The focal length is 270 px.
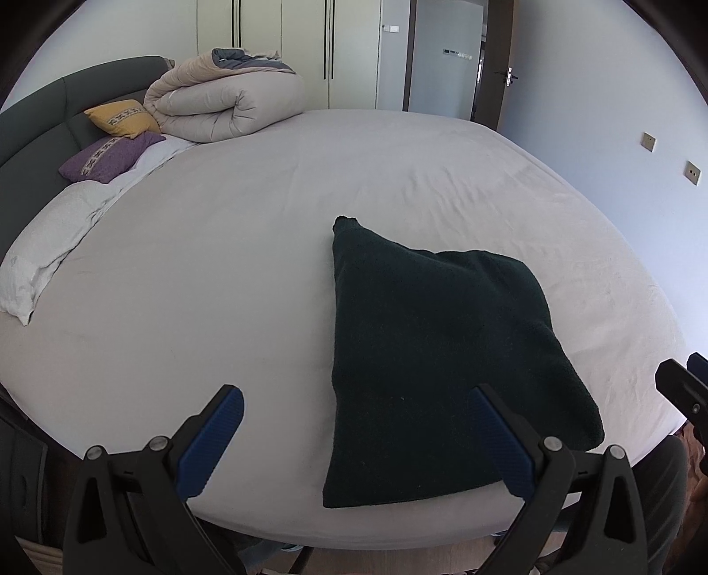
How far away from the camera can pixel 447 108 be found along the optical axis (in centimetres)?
262.6

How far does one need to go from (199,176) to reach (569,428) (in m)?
0.919

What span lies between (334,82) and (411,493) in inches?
116.00

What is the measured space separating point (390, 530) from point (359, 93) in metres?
2.973

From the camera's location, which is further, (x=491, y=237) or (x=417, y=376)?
(x=491, y=237)

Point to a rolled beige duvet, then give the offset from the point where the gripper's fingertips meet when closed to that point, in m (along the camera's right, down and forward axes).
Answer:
(226, 100), offset (-0.599, -1.014, 0.768)

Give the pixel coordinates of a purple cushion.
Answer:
(109, 157)

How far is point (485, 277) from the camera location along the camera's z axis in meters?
0.254

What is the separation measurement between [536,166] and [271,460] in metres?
0.985

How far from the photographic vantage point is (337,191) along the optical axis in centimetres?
46.8

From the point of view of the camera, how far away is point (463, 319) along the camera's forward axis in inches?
8.62

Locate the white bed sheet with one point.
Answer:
(221, 266)

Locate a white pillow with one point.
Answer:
[49, 248]

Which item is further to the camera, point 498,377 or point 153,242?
point 153,242

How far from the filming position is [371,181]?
496 mm

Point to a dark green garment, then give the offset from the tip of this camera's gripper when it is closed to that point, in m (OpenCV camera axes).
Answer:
[434,354], offset (0.062, 0.001, 0.068)

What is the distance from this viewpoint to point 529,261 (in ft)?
1.070

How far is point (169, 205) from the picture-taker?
0.517 m

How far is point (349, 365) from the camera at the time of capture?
0.633 ft

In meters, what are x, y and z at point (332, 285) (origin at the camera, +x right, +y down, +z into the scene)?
(-0.023, -0.024, 0.301)

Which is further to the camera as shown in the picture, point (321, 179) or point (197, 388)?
point (321, 179)

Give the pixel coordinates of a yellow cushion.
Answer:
(122, 117)

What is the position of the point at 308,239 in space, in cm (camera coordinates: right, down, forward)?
(-6.2, -9.5, 36.6)
